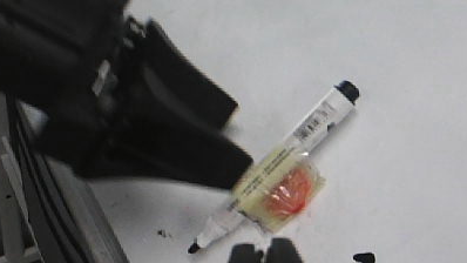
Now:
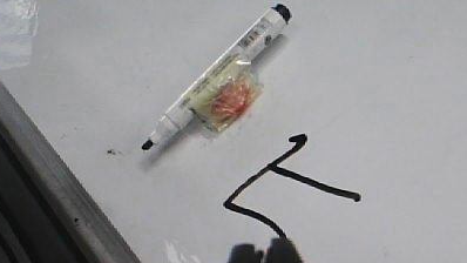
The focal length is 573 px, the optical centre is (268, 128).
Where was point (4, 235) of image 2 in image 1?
[76, 258]
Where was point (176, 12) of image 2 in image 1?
[231, 58]
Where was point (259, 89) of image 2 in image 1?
[321, 184]
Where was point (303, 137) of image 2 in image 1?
[370, 258]
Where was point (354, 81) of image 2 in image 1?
[435, 190]
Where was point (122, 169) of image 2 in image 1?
[173, 259]
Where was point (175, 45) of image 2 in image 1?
hidden
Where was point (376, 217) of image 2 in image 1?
out of view
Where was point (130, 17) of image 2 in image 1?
hidden
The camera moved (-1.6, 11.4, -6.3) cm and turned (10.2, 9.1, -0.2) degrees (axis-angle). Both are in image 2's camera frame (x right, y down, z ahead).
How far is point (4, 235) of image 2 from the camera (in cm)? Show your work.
Match in image 1: (76, 258)
Lens distortion: small
Corrected for the turn = (76, 258) rotated by (-10.2, -9.1, 0.2) degrees = (-49, 385)
Disparity in y = 385 - 235 = 150 px
Pixels from centre = 385 - 128 = 257 px
Depth = (focal length × move down - pixels from centre × move ahead) / disparity = (573 × 11.4 - 257 × (-6.3)) / 150 = (6532.2 - (-1619.1)) / 150 = 8151.3 / 150 = 54.3 cm
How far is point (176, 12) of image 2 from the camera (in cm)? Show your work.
Match in image 1: (231, 58)
Lens distortion: small
Corrected for the turn = (231, 58) rotated by (-10.2, -9.1, 0.2) degrees = (138, 160)
Disparity in y = 160 - 12 = 148 px
Pixels from centre = 160 - 128 = 32 px
Depth = (focal length × move down - pixels from centre × move ahead) / disparity = (573 × 11.4 - 32 × (-6.3)) / 148 = (6532.2 - (-201.6)) / 148 = 6733.8 / 148 = 45.5 cm
